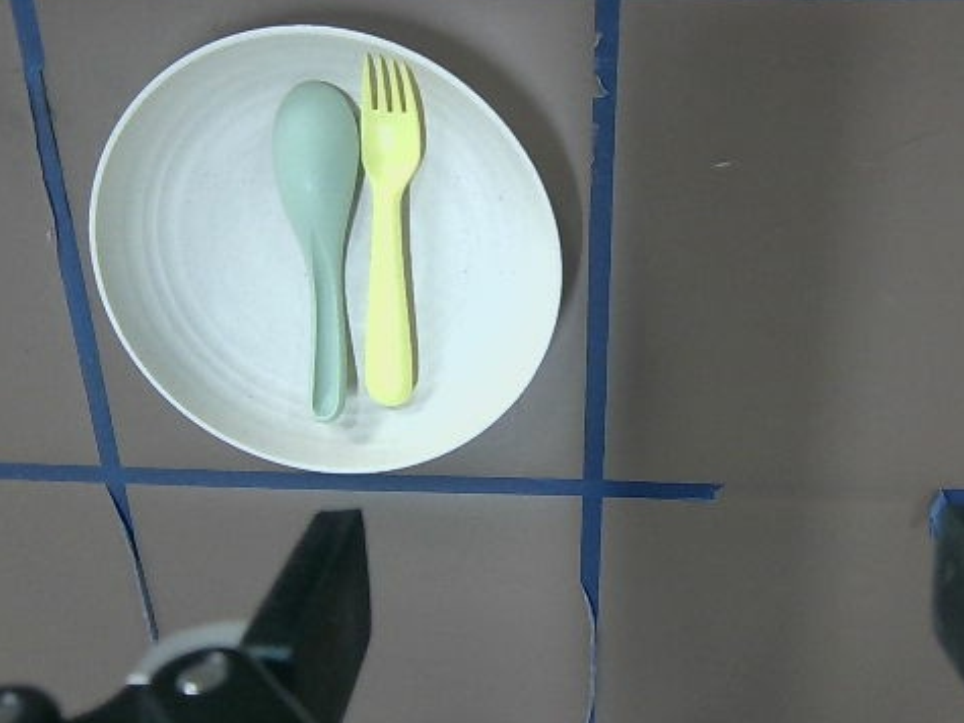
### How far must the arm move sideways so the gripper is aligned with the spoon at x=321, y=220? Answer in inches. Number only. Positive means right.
-4.9

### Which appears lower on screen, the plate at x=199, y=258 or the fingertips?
The fingertips.

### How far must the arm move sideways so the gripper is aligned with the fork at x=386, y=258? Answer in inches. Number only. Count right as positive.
-3.9

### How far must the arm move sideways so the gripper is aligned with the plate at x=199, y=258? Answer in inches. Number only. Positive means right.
-7.3

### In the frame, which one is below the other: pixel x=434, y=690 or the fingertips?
Pixel x=434, y=690.

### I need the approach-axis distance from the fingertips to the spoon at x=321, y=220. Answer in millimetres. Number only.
241

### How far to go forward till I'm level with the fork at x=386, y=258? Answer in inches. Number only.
9.8

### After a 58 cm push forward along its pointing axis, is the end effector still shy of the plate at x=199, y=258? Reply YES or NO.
NO.

